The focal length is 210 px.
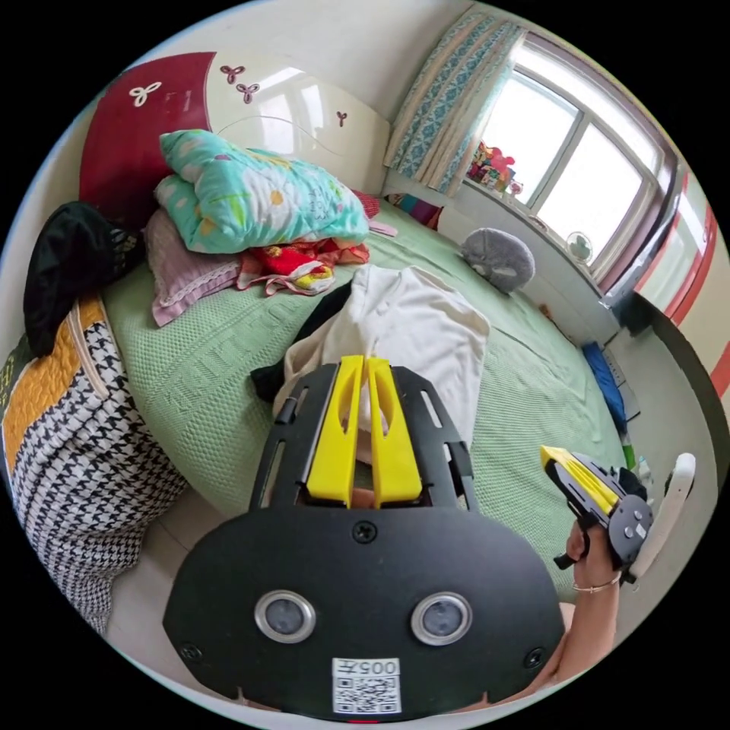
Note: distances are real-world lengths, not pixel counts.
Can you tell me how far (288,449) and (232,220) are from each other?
1.092ft

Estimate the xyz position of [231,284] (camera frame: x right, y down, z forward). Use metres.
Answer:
(-0.272, -0.169, 0.353)

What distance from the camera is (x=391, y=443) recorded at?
3.01 inches

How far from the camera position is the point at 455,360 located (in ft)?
1.05

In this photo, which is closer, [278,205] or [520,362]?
[278,205]

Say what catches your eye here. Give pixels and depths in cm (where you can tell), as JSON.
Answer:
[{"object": "teal quilt", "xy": [258, 191], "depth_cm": 23.6}, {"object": "white short sleeve", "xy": [426, 327], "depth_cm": 30.3}, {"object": "houndstooth bag", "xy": [68, 441]}, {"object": "black bag", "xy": [68, 266]}, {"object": "grey plush", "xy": [498, 258], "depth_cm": 96.2}]

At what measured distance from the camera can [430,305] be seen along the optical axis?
0.34 m

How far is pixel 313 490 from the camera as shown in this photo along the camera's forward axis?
62 mm

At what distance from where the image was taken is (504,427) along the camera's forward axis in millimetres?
390

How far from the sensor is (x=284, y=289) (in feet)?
1.32

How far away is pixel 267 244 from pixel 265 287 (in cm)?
8.6

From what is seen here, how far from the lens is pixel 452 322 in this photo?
34.1 cm

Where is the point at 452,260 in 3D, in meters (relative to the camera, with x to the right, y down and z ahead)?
(0.450, -0.587, 1.008)

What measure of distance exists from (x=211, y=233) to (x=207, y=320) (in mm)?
140

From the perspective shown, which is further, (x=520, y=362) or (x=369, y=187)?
(x=369, y=187)

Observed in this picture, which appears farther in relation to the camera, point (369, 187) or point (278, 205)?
point (369, 187)

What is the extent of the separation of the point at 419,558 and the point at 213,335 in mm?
369

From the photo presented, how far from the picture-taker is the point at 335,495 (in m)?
0.06
